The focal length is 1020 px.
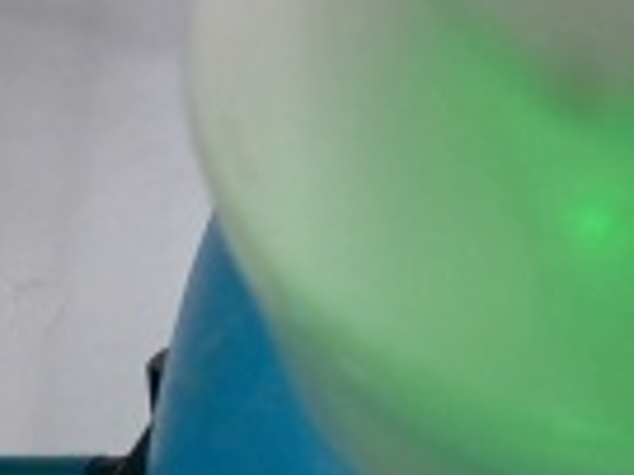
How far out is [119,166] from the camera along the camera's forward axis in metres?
0.288

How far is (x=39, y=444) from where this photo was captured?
241mm

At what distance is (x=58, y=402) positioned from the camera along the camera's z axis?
9.71 inches

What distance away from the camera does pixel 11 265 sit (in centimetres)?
27.3

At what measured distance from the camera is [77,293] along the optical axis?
264mm

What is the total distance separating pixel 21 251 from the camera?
275 millimetres

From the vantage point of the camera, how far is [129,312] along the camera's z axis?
259 millimetres
